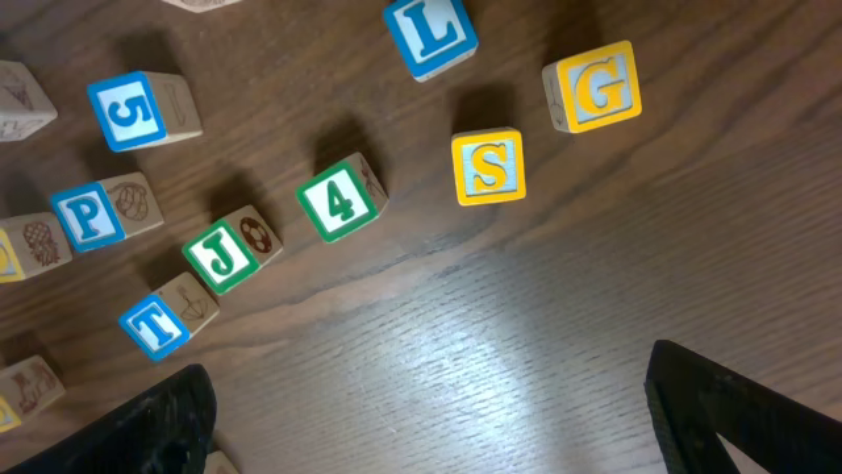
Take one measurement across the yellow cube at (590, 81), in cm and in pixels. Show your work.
Physical size ≈ 3.0 cm
Edge pixels: (583, 53), (603, 125)
Apparent size = √((603 - 583)² + (125 - 53)²) = 75 px
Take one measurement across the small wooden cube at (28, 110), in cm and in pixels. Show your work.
Physical size ≈ 3.3 cm
Edge pixels: (28, 70), (28, 136)
Apparent size = 136 - 70 = 66 px
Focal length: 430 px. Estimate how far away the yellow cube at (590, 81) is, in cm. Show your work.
Depth = focal length × physical size / apparent size = 430 × 3.0 / 75 = 17.2 cm
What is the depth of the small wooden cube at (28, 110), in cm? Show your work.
Depth = focal length × physical size / apparent size = 430 × 3.3 / 66 = 21.5 cm
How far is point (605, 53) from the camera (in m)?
0.169
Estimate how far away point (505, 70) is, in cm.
20.2
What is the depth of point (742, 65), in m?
0.193
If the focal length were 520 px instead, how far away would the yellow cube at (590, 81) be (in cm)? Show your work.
Depth = focal length × physical size / apparent size = 520 × 3.0 / 75 = 20.8 cm
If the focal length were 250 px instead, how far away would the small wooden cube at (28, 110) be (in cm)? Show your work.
Depth = focal length × physical size / apparent size = 250 × 3.3 / 66 = 12.5 cm
